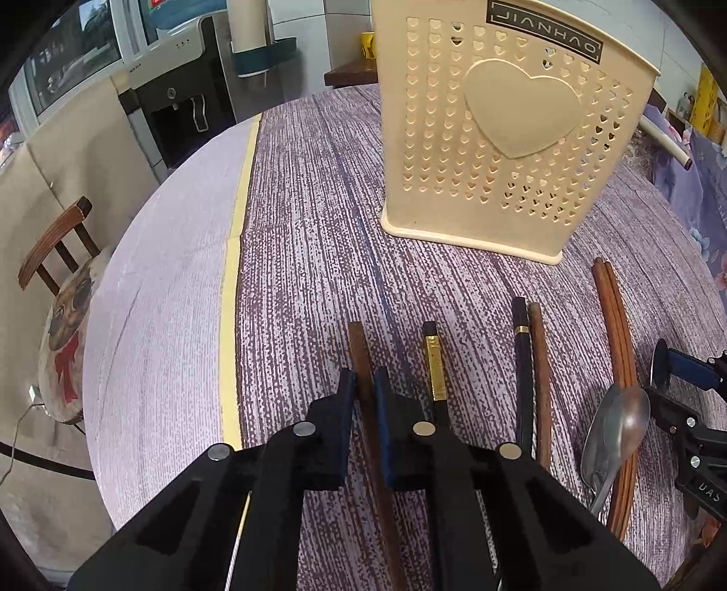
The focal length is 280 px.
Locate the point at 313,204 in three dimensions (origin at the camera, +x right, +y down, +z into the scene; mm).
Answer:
(-38, -76, 198)

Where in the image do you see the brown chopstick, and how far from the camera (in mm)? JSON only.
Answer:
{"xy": [359, 359], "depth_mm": 131}

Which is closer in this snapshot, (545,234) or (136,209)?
(545,234)

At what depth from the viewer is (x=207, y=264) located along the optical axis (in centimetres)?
17.3

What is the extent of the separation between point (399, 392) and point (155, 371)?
5.65 inches

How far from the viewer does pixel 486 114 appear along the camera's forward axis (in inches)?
3.69

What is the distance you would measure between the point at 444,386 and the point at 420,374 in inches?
0.52

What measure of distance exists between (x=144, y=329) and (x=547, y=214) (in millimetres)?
268

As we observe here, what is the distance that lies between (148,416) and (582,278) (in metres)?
0.295

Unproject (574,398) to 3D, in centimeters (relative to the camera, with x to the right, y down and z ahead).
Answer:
(11.3, 5.0, 11.3)

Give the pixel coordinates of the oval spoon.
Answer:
(618, 428)

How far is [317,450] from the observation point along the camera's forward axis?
7.0cm

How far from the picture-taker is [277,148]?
25.9 cm

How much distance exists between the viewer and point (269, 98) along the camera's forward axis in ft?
1.852

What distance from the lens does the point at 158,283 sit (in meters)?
0.167

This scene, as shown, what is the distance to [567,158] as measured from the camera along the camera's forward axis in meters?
0.098

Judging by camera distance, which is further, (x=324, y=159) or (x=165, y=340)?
(x=324, y=159)

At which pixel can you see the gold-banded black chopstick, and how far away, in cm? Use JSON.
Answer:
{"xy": [434, 364], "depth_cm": 12.6}

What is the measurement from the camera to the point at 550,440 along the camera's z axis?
0.102m

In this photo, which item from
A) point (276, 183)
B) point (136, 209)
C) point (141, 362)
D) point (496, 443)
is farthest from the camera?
point (136, 209)
